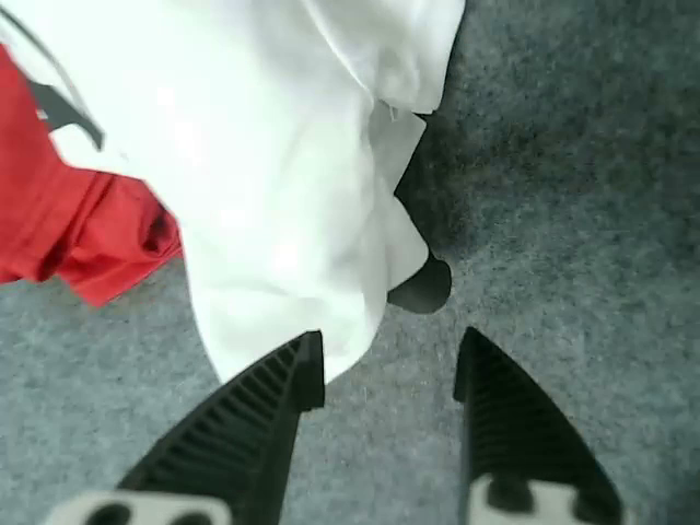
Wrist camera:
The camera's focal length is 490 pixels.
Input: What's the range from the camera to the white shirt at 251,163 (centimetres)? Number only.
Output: 13.4
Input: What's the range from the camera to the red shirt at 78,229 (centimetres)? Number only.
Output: 20.8
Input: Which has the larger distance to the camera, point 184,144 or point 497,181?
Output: point 497,181
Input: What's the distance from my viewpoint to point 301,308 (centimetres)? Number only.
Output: 16.2
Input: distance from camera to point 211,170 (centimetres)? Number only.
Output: 13.7
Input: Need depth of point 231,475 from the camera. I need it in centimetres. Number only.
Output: 8.4
